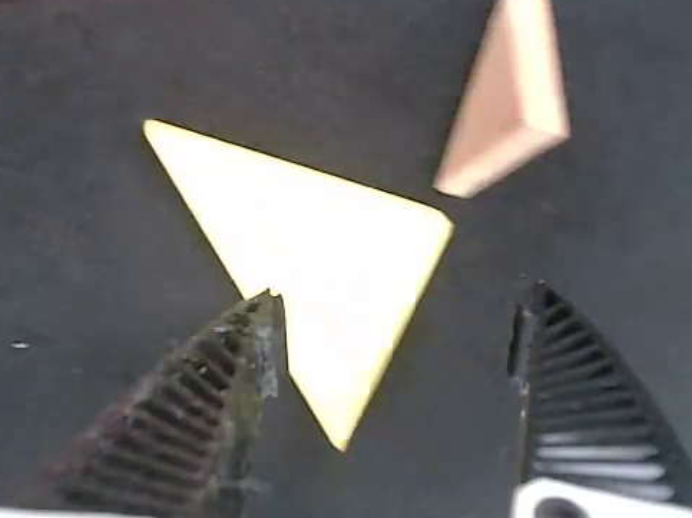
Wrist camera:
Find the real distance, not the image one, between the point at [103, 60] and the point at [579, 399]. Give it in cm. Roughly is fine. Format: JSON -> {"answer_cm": 10}
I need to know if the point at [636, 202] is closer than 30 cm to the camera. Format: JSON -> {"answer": true}
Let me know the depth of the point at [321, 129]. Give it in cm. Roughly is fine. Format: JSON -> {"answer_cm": 14}
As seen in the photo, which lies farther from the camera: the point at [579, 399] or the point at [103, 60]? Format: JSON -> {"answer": "point at [103, 60]"}
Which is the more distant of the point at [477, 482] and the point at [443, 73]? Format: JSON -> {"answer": "point at [477, 482]"}
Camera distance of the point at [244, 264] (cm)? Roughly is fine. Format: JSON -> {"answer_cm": 15}
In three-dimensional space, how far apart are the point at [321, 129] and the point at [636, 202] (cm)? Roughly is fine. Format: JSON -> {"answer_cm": 9}
